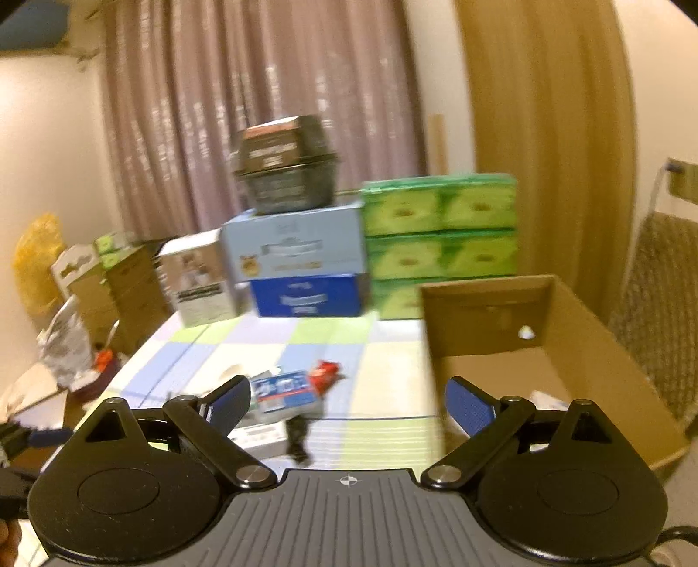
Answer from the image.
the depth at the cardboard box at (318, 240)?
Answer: 23.0 in.
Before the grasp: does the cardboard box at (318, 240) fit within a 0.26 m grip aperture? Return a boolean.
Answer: True
